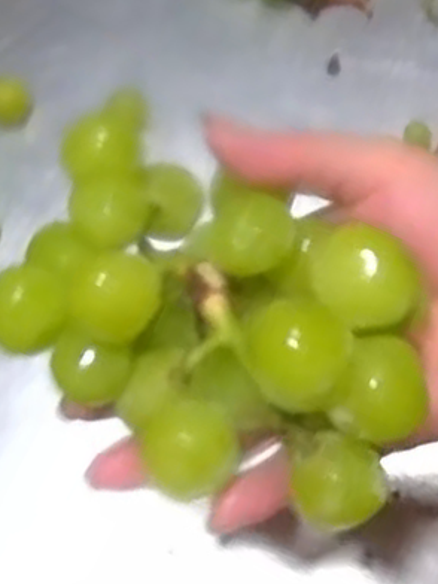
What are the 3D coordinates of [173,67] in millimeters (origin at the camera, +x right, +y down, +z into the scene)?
(-25, -123, 558)

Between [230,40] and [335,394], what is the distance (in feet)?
1.10

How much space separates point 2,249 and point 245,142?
271 mm

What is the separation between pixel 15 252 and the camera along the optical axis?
20.65 inches

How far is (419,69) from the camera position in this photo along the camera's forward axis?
0.54 meters

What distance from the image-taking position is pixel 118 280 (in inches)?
9.99

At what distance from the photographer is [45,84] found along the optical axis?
57.6cm

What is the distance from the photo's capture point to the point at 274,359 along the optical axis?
10.36 inches

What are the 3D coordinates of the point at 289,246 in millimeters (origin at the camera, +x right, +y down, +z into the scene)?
(19, -13, 280)

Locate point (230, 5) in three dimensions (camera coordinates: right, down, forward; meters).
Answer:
(0.006, -0.162, 0.571)

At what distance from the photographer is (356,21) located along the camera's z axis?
0.55 m

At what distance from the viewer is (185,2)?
57.5cm

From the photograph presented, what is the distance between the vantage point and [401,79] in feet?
1.76

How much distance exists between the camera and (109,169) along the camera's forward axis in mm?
294
